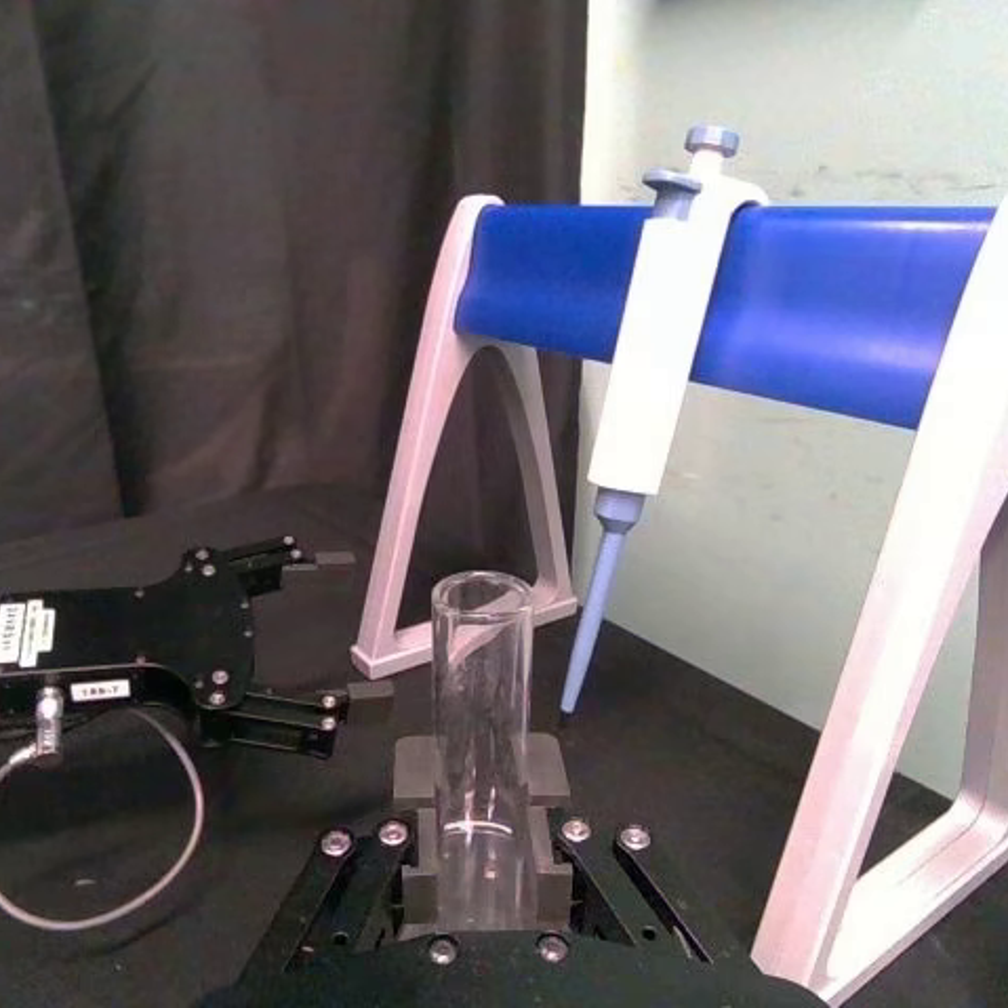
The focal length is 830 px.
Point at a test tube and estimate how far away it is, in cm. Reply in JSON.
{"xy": [482, 695], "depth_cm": 14.0}
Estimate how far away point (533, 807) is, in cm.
14.5
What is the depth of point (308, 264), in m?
0.774
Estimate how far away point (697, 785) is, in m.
0.421
